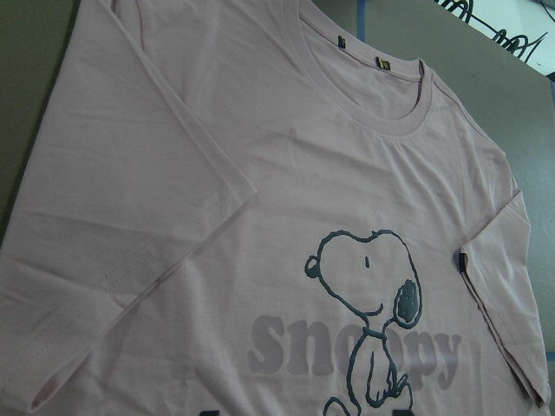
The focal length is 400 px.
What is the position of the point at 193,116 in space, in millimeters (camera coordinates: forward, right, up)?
(265, -55, 62)

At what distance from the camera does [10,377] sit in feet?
0.596

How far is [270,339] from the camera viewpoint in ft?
0.849

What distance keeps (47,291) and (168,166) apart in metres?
0.095

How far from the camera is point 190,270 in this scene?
24.0 centimetres

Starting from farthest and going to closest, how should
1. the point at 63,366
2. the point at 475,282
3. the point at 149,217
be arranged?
the point at 475,282 > the point at 149,217 > the point at 63,366

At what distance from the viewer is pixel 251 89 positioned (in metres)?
0.297

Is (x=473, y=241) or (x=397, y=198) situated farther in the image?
(x=473, y=241)

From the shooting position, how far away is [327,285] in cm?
29.3

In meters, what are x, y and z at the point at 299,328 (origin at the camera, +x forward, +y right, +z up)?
(0.272, 0.015, -0.079)

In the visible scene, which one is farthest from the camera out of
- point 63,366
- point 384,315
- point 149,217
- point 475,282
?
point 475,282

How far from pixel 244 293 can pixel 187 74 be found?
150 millimetres

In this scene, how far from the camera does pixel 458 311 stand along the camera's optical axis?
36.7 cm

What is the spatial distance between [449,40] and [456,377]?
372mm

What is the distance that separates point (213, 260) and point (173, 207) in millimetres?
41

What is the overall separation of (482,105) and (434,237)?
8.34 inches

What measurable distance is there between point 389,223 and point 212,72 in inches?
7.43

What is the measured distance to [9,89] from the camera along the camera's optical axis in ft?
0.693

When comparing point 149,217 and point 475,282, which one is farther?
point 475,282

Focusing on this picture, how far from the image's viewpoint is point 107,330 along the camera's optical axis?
0.682 ft

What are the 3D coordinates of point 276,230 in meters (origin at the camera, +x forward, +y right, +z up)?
(0.280, -0.001, -0.014)

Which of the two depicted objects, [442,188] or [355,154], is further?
[442,188]

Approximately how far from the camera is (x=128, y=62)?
0.249 metres
